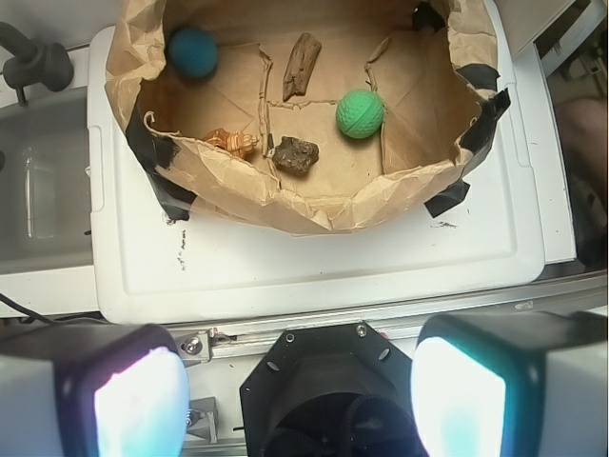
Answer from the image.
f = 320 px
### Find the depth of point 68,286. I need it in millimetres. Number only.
286

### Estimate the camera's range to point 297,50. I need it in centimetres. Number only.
28.4

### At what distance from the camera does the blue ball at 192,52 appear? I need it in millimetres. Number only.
260

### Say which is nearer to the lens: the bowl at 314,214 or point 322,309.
bowl at 314,214

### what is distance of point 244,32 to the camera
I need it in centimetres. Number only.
28.9

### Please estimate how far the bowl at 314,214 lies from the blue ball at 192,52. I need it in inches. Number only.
8.1

